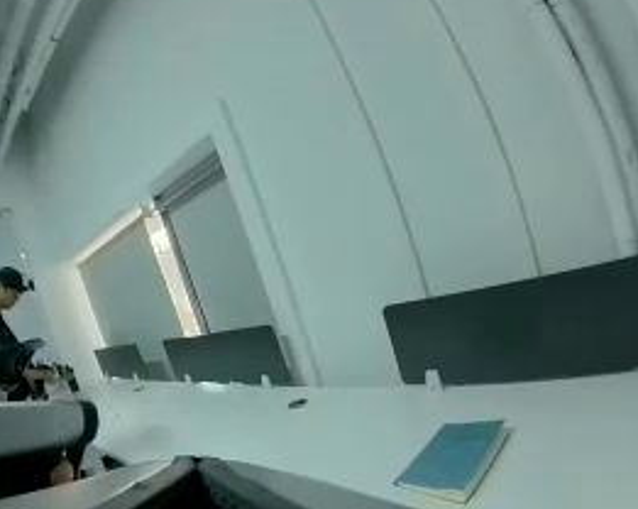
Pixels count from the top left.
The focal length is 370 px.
1. What distance separates the point at (360, 238) from the camera? A rough figure will do. Answer in a sentence.
The point at (360, 238) appears at a camera distance of 116 cm.
2. closer one? the point at (169, 45) / the point at (473, 101)
Answer in a sentence.
When the point at (169, 45) and the point at (473, 101) are compared by distance to the camera, the closer is the point at (473, 101).
3. What depth would a depth sensor at the camera report for the point at (147, 216)? A rough figure will do. Answer in a sentence.
The point at (147, 216) sits 192 cm from the camera.
4. Next, the distance between the point at (468, 59) and the point at (103, 138). A rough figure will do. Answer in a sentence.
The straight-line distance between the point at (468, 59) and the point at (103, 138) is 177 cm.
